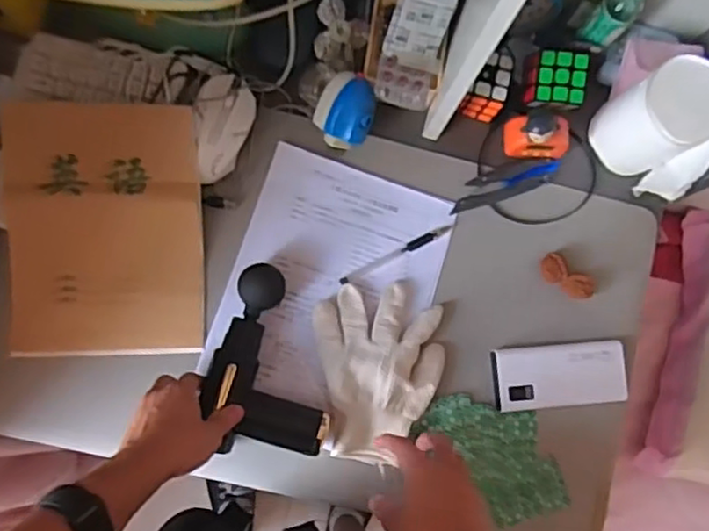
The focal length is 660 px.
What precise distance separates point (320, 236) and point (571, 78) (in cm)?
30.7

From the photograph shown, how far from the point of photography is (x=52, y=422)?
673mm

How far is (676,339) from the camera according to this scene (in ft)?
2.868

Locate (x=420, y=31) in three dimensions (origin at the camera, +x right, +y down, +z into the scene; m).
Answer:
(0.066, -0.229, 0.661)

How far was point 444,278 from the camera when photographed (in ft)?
2.330

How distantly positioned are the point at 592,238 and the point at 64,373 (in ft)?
1.870

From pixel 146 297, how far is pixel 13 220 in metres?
0.141

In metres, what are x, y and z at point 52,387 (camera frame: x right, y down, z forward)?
(-0.300, 0.123, 0.669)

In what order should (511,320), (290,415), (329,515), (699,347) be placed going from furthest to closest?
(329,515), (699,347), (511,320), (290,415)

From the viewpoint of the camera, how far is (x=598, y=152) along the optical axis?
73.0 centimetres

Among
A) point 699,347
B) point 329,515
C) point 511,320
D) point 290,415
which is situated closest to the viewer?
point 290,415

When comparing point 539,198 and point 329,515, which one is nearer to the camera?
point 539,198

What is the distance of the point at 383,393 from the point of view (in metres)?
0.660

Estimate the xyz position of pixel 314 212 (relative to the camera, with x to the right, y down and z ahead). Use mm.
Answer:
(-41, -54, 702)

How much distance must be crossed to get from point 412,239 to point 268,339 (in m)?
0.184

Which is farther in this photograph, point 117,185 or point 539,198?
point 539,198

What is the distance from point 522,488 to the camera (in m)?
0.677

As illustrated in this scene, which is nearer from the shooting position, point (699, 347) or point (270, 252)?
point (270, 252)

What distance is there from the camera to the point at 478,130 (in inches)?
28.77

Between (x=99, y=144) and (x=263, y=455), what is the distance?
34.6cm

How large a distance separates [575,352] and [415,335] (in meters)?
0.168

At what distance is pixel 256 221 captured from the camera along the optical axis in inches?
27.46

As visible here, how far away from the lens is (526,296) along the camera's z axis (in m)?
0.715
